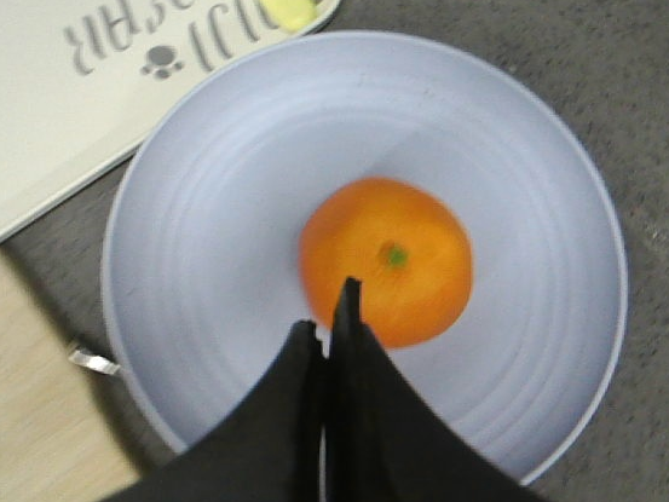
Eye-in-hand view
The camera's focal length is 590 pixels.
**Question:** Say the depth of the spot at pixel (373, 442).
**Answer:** 7.7 centimetres

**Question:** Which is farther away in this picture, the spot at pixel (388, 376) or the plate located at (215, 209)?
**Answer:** the plate located at (215, 209)

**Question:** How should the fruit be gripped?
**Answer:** Close the fingers gently around its sides so the soft skin isn't bruised.

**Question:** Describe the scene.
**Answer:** A round orange fruit with a small green spot sits in a pale, bluish round dish on a dark grey surface. A cream-coloured item with dark lettering and a paw print lies at the top left, and a light tan surface shows at the lower left. The dark tips of the gripper reach in from the bottom.

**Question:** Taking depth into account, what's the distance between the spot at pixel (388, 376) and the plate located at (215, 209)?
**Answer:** 20.4 centimetres

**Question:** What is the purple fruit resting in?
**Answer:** The fruit is orange; it's in a pale round dish.

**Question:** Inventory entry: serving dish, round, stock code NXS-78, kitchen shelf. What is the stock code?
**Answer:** NXS-78

